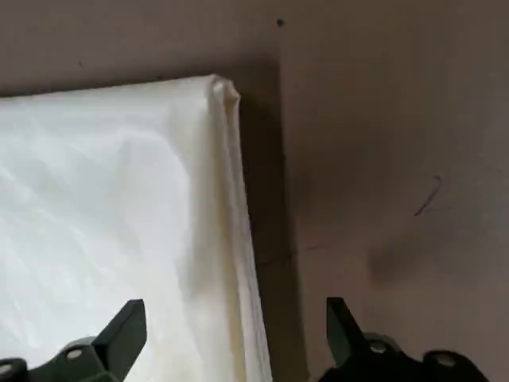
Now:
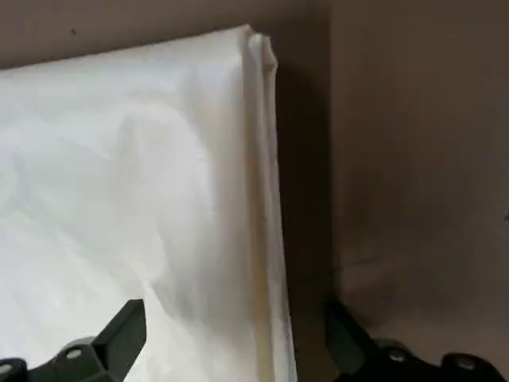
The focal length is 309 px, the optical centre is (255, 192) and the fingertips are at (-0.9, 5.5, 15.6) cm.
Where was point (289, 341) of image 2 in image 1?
[257, 310]
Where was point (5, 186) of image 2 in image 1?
[26, 188]
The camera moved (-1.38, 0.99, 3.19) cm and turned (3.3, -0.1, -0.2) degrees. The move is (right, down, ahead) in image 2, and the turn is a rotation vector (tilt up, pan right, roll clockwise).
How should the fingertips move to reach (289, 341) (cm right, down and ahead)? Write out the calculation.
Same point in image 1: (257, 310)
Lens distortion: small
Corrected for the turn = (257, 310) rotated by (-3.3, 0.1, 0.2) degrees = (257, 331)
Parallax in x = 257 - 289 = -32 px
Pixels from centre = 257 - 255 = 2 px
Depth = (focal length * move right - pixels from centre * move ahead) / parallax = (309 * (-1.38) - 2 * 3.19) / (-32) = (-426.42 - 6.38) / (-32) = -432.8 / (-32) = 13.5 cm
Right of the camera = (x - centre x) * depth / focal length = (289 - 255) * 13.5 / 309 = 1.5 cm
Down from the camera = (y - centre y) * depth / focal length = (341 - 192) * 13.5 / 309 = 6.5 cm
From the fingertips = (right, down, depth) - fingertips = (1.5, 6.5, 13.5) - (-0.9, 5.5, 15.6) = (2.4, 1.0, -2.1) cm
Is that point where the fingertips would close? maybe
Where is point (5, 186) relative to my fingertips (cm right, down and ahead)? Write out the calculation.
Same point in image 1: (26, 188)
Lens distortion: small
Corrected for the turn = (26, 188) rotated by (-3.3, 0.1, 0.2) degrees = (27, 205)
Parallax in x = 27 - 5 = 22 px
Pixels from centre = 27 - 255 = -228 px
Depth = (focal length * move right - pixels from centre * move ahead) / parallax = (309 * (-1.38) - (-228) * 3.19) / 22 = (-426.42 - (-727.32)) / 22 = 300.9 / 22 = 13.7 cm
Right of the camera = (x - centre x) * depth / focal length = (5 - 255) * 13.7 / 309 = -11.1 cm
Down from the camera = (y - centre y) * depth / focal length = (186 - 192) * 13.7 / 309 = -0.3 cm
From the fingertips = (right, down, depth) - fingertips = (-11.1, -0.3, 13.7) - (-0.9, 5.5, 15.6) = (-10.2, -5.8, -1.9) cm
Is that point where the fingertips would close? no
